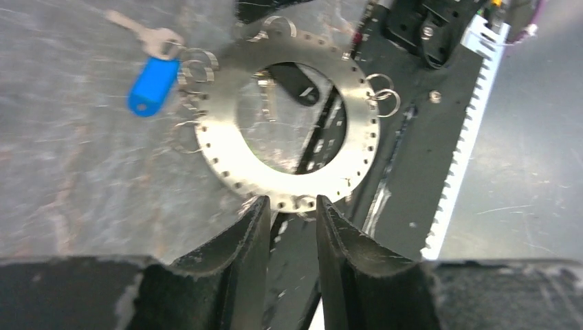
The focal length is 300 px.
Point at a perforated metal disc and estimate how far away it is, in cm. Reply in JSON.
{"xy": [292, 190], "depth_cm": 21.6}
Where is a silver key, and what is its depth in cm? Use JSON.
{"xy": [155, 38], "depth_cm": 20.9}
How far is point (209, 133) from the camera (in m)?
0.21
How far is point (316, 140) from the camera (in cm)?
22.8
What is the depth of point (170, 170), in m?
0.20
